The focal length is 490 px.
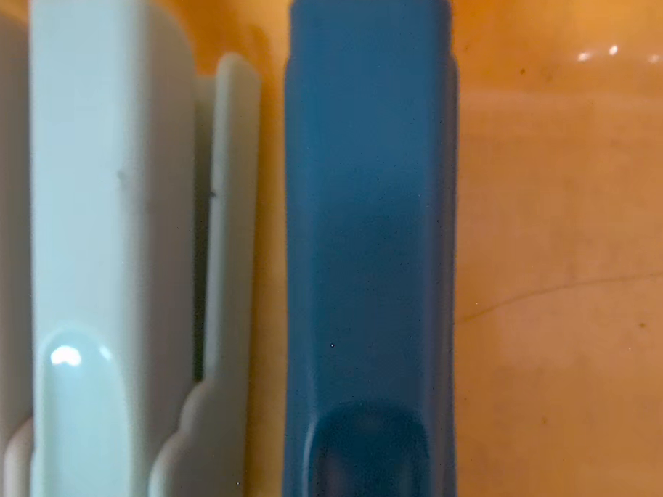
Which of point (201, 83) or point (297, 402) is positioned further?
point (201, 83)

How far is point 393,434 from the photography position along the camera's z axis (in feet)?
0.23

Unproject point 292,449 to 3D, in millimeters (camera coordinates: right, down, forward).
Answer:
(-6, 29, 75)

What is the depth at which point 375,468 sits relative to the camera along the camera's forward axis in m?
0.07

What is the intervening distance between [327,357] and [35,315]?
1.87 inches

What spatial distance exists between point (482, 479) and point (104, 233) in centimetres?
8.2

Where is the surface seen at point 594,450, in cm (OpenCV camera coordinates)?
(5.2, 3.8, 8.9)

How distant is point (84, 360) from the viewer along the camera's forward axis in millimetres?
80

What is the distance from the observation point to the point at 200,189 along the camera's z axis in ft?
0.31

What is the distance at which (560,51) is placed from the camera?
0.301 feet

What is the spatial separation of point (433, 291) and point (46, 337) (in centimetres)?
6.1

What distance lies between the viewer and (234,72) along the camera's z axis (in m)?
0.10

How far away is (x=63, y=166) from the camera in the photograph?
0.266 ft

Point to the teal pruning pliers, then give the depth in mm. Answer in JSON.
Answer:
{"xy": [366, 206], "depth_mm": 72}

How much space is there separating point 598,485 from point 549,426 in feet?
0.05

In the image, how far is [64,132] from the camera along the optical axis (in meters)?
0.08

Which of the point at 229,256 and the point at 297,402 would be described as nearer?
the point at 297,402
